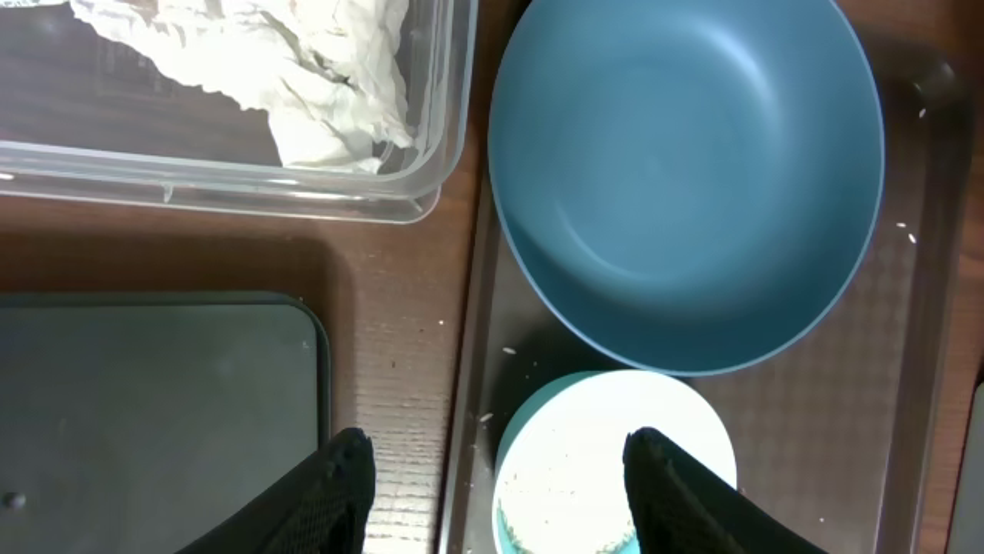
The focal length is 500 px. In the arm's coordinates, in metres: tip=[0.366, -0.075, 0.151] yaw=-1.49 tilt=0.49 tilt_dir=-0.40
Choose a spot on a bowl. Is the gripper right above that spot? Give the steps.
Bowl: pixel (575, 420)
Spot straight below the gripper: (415, 337)
Offset right in the picture ~ 0.081 m
Offset up in the picture ~ -0.043 m
Picture right, in the arm's axes = (cos(yaw), sin(yaw)) = (cos(-1.49), sin(-1.49)) = (0.081, -0.997)
Picture up, in the arm's axes = (-sin(yaw), cos(yaw)) = (0.997, 0.081)
Move = offset right * picture right + offset up * picture up = 0.081 * (0.081, -0.997) + (-0.043) * (0.997, 0.081) = (-0.036, -0.084) m
New position = tip + move = (0.366, -0.075) + (-0.036, -0.084) = (0.330, -0.159) m
Distance to move = sqrt((-0.036)**2 + (-0.084)**2) = 0.091 m
Lined up (within 0.02 m)? 0.091 >= 0.02, so no
